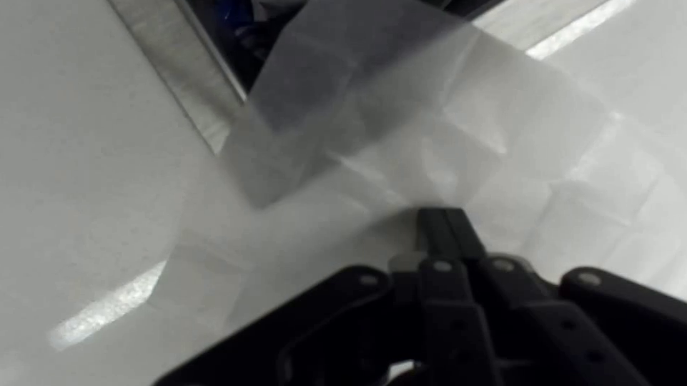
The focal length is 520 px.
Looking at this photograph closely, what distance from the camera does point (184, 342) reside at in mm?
179

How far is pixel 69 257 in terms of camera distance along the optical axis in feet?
0.552

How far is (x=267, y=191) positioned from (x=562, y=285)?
0.089 meters

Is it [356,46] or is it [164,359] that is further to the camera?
[164,359]

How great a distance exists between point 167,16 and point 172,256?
0.075m

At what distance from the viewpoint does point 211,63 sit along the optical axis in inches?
6.15

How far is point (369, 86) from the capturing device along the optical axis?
155 millimetres

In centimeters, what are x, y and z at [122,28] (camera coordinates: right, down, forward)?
(-6.4, -4.8, 15.2)

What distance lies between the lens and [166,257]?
0.560ft

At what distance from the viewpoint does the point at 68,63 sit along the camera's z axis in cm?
15.3

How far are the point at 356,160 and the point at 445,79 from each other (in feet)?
0.118

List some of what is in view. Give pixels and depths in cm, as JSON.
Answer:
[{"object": "sunken bin", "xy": [161, 22], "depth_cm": 15.2}, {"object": "glossy counter", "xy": [27, 181], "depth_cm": 16.1}, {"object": "napkin", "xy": [426, 134], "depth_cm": 15.9}]

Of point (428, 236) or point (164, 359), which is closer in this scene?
point (428, 236)

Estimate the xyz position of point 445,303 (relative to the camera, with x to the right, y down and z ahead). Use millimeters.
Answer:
(20, 22, 104)

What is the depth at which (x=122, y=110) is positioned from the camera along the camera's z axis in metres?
0.158

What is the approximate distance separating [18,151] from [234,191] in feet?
0.215

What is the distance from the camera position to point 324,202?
0.546 ft
